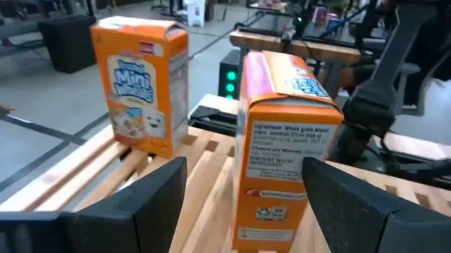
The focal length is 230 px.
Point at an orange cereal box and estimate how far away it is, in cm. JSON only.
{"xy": [139, 45], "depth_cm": 18.3}
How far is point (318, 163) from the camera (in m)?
0.10
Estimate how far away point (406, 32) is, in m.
0.43
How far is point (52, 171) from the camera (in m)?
0.21
